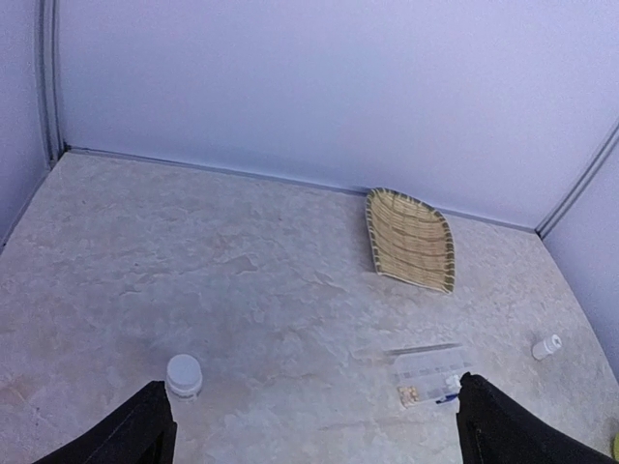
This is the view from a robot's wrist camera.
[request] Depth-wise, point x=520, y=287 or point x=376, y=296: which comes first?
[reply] Point x=376, y=296
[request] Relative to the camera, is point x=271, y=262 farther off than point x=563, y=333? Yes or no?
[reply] No
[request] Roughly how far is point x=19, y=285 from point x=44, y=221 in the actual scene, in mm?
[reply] 109 millimetres
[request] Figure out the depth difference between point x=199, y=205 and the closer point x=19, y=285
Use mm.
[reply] 190 millimetres
